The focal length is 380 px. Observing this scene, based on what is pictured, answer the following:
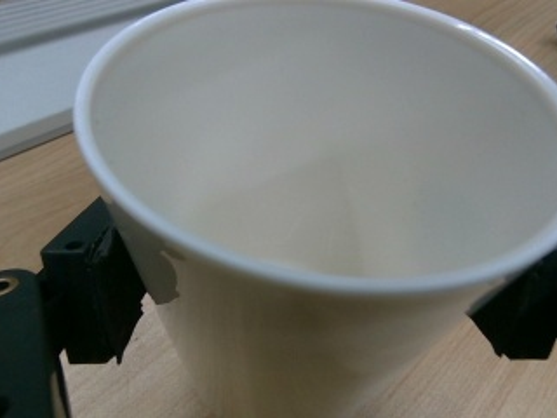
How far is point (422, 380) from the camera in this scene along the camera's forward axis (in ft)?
0.443

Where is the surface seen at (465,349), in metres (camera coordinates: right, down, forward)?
(0.071, 0.053, 0.144)

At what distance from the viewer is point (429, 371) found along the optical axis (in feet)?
0.451

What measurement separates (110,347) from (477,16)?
40.9 cm

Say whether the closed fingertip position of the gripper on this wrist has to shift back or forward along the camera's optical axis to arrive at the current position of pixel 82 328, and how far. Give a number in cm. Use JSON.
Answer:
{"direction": "back", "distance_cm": 3.4}

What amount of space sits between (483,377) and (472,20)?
0.330 m

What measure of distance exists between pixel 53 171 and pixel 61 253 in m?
0.141

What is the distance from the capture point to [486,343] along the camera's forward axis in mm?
146

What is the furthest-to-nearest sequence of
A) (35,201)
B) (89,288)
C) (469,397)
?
(35,201), (469,397), (89,288)

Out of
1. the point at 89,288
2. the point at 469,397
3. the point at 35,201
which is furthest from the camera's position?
the point at 35,201

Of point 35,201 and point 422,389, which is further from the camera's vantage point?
point 35,201

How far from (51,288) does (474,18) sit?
15.95 inches

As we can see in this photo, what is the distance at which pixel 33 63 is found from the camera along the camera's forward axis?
0.722 feet

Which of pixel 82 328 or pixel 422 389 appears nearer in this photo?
pixel 82 328

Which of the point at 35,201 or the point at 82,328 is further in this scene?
the point at 35,201

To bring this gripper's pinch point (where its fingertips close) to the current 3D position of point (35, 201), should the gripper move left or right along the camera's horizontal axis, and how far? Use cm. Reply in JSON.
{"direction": "left", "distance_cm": 11.6}

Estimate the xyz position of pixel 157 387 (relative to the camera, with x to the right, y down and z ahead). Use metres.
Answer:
(-0.041, 0.061, 0.127)

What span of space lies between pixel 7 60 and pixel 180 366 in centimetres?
21.1

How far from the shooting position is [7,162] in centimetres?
18.7

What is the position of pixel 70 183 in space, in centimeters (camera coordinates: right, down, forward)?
(-10.1, -1.2, 18.1)

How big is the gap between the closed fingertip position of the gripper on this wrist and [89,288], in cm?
5.7

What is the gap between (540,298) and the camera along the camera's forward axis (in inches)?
2.92

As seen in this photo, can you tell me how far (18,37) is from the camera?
0.781ft

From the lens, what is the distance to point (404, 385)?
13.4 centimetres

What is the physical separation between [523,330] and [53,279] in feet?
0.304

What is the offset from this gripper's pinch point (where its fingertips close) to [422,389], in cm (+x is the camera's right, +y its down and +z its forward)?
(4.8, 6.8, 2.6)

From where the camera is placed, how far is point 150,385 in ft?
0.417
